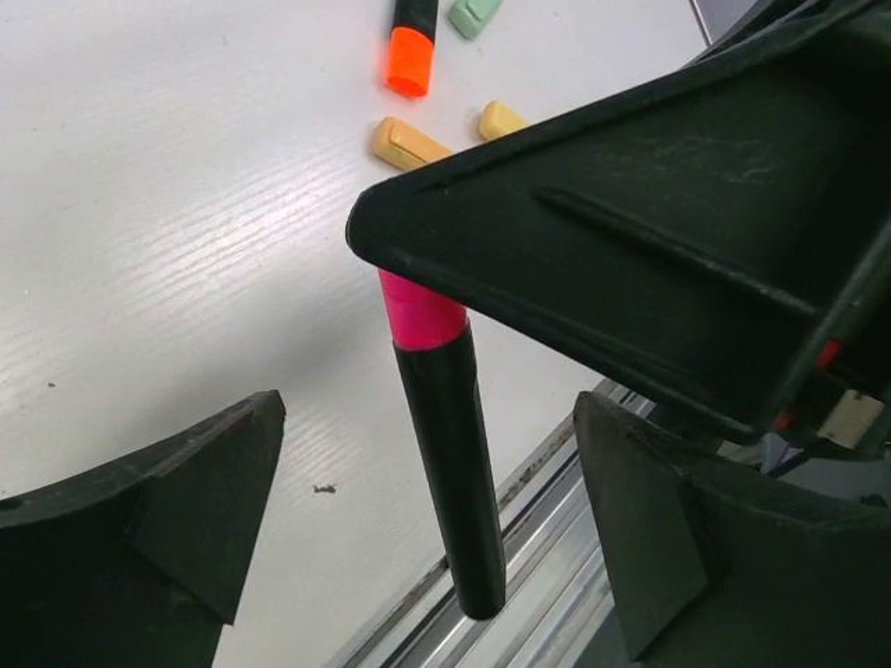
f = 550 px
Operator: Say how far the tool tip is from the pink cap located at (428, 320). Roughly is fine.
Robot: 4cm
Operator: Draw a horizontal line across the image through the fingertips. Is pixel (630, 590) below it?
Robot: yep
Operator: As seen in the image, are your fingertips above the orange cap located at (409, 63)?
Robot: nope
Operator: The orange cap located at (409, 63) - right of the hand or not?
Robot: nope
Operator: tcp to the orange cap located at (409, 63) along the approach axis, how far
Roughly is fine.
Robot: 24cm
